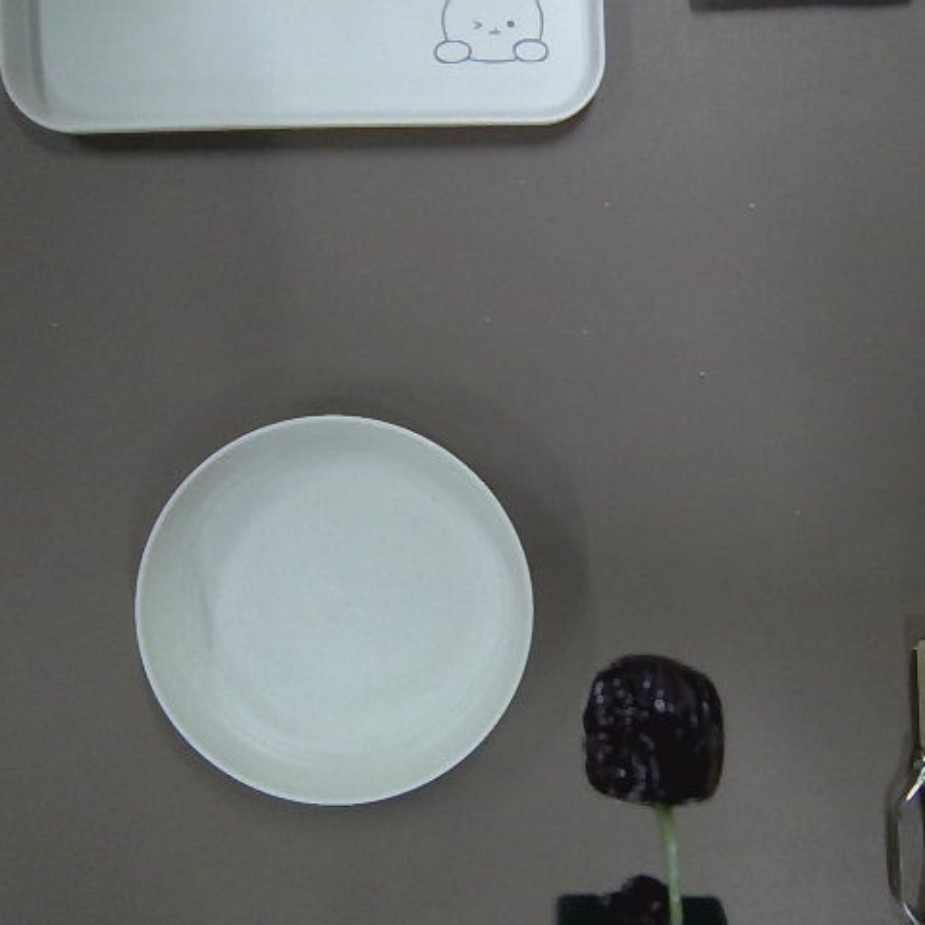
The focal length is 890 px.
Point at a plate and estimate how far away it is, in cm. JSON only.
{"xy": [334, 596], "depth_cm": 47.2}
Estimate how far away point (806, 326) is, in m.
0.485
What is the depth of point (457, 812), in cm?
48.2
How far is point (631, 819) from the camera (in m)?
0.487
